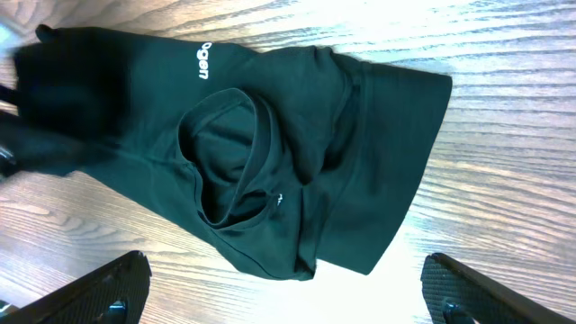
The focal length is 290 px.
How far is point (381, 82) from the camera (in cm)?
21.1
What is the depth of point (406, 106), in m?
0.216
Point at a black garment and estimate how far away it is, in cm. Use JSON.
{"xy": [266, 145], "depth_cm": 21.7}
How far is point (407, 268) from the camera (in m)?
0.274
